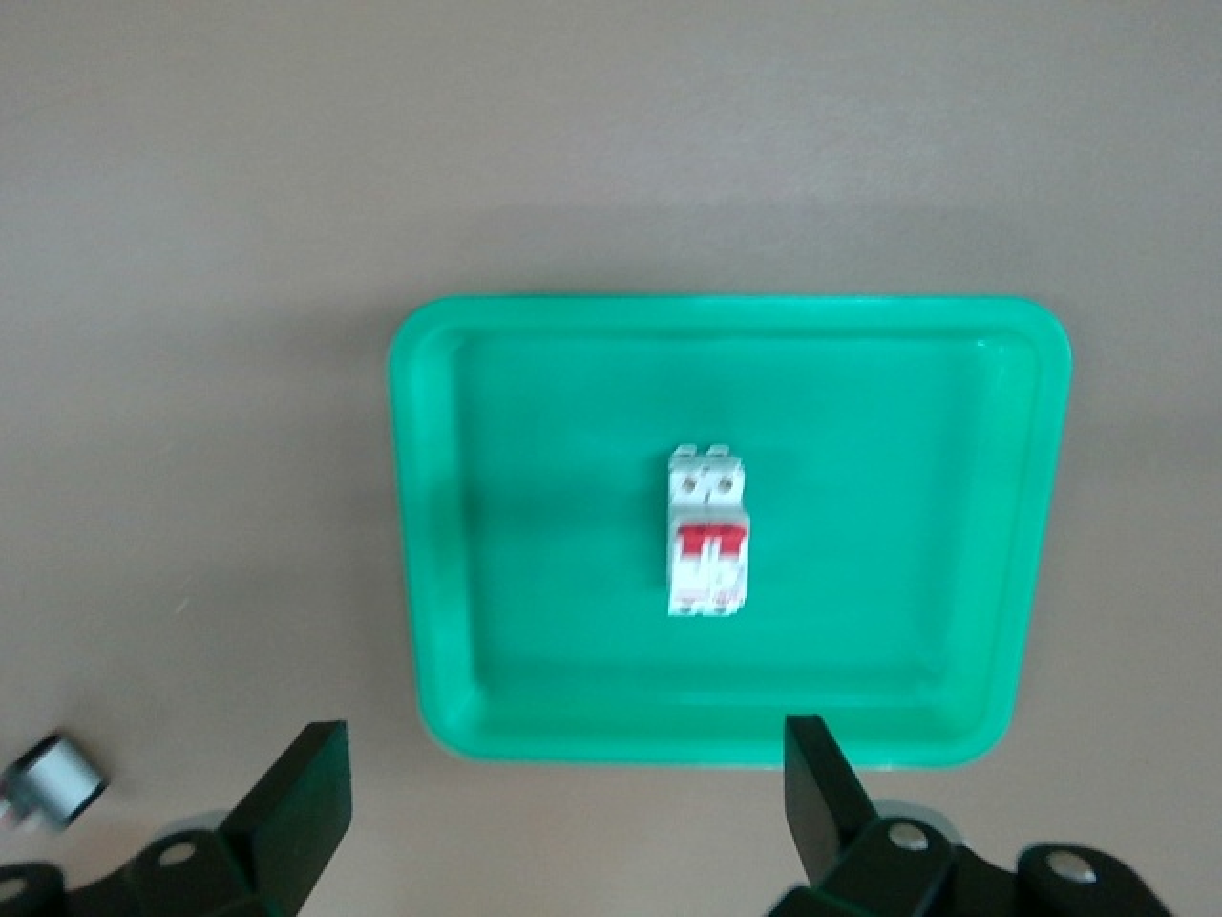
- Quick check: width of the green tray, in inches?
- About 13.0 inches
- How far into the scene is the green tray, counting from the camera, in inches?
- About 15.3 inches
